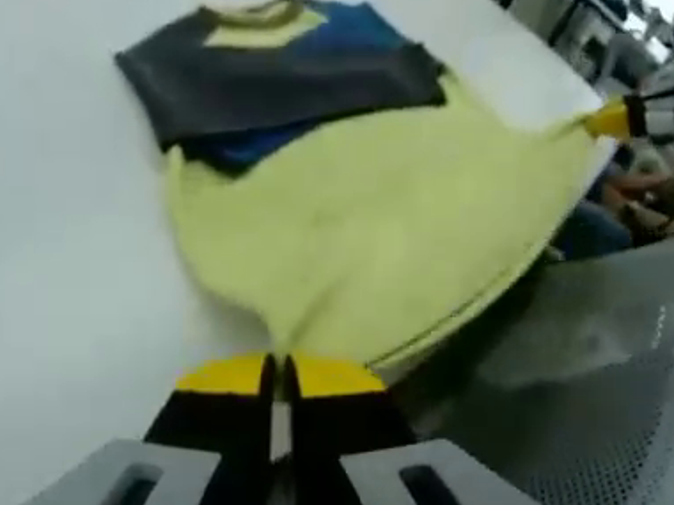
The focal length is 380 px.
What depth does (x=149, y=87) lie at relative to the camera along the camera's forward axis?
272 millimetres

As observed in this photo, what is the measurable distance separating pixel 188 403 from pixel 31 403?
17.0 centimetres

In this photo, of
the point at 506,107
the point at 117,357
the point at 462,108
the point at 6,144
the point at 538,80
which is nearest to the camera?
the point at 117,357

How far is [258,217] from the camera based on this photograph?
23.9 cm

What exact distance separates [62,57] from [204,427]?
39.4cm

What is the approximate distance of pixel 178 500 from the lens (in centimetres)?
5.1

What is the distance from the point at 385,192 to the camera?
259 mm

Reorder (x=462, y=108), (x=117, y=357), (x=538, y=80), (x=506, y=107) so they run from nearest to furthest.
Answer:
(x=117, y=357) → (x=462, y=108) → (x=506, y=107) → (x=538, y=80)

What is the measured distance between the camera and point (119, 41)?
11.75 inches

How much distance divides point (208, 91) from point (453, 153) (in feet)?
0.695

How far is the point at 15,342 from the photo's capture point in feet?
0.555

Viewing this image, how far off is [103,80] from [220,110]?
0.130m

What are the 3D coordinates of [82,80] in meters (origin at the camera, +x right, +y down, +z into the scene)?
(-0.234, -0.156, 0.265)

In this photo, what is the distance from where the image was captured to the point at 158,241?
0.228 meters

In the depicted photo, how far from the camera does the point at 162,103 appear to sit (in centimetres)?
26.3

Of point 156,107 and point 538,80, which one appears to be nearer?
point 156,107

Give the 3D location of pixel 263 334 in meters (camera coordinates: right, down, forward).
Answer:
(-0.043, 0.050, 0.224)

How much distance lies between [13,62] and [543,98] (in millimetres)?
677

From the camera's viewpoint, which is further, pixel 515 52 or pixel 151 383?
pixel 515 52

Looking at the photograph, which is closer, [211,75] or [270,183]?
[270,183]

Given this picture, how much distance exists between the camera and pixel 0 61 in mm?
248

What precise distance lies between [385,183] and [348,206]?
3.7cm

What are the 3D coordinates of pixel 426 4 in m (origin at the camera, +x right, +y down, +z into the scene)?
(0.160, -0.383, 0.497)
